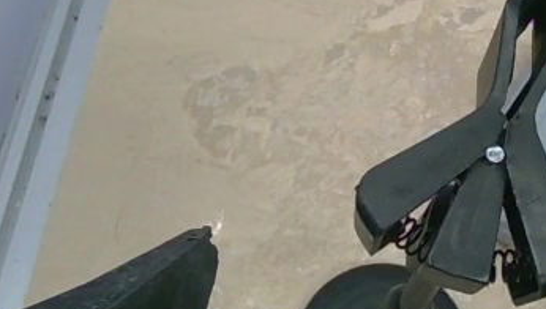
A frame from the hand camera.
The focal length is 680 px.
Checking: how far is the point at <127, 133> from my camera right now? 49.9 cm.
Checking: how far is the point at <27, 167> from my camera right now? 51.0 cm.
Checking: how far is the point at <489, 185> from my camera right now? 13.9 cm.
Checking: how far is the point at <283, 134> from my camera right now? 49.0 cm.
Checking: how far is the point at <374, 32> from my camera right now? 52.0 cm.
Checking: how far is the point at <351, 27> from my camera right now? 52.3 cm.
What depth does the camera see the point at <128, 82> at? 51.6 cm.
